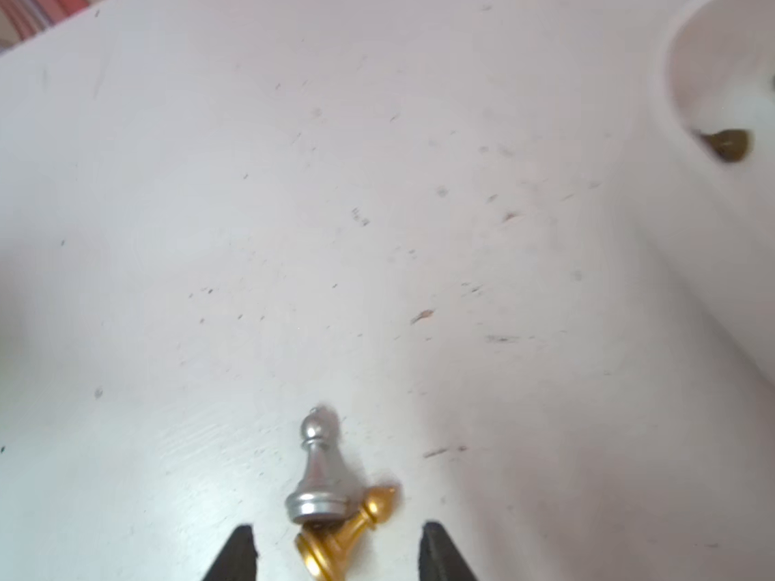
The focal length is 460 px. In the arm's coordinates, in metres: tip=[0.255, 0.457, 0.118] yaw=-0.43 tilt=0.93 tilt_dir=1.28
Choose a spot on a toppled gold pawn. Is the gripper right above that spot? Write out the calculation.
Toppled gold pawn: pixel (343, 541)
Going straight down, the gripper lands at: (385, 536)
Offset right in the picture ≈ -0.016 m
Offset up in the picture ≈ -0.002 m
Picture right, in the arm's axes = (cos(yaw), sin(yaw)) = (cos(-0.43), sin(-0.43)) = (0.909, -0.417)
Picture up, in the arm's axes = (-sin(yaw), cos(yaw)) = (0.417, 0.909)
Move = offset right · picture right + offset up · picture up = -0.016 · (0.909, -0.417) + (-0.002) · (0.417, 0.909) = (-0.015, 0.005) m
Target = tip + move = (0.255, 0.457) + (-0.015, 0.005) = (0.240, 0.462) m
Length of the move = √((-0.015)² + 0.005²) = 0.016 m
Lined up (within 0.02 m)? 0.016 < 0.02, so yes
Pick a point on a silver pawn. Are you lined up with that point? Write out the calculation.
Silver pawn: pixel (319, 473)
Going straight down, the gripper lands at: (385, 536)
Offset right in the picture ≈ -0.027 m
Offset up in the picture ≈ 0.022 m
Picture right, in the arm's axes = (cos(yaw), sin(yaw)) = (cos(-0.43), sin(-0.43)) = (0.909, -0.417)
Picture up, in the arm's axes = (-sin(yaw), cos(yaw)) = (0.417, 0.909)
Move = offset right · picture right + offset up · picture up = -0.027 · (0.909, -0.417) + 0.022 · (0.417, 0.909) = (-0.015, 0.031) m
Target = tip + move = (0.255, 0.457) + (-0.015, 0.031) = (0.240, 0.488) m
Length of the move = √((-0.015)² + 0.031²) = 0.034 m
Lined up (within 0.02 m)? 0.034 ≥ 0.02, so no
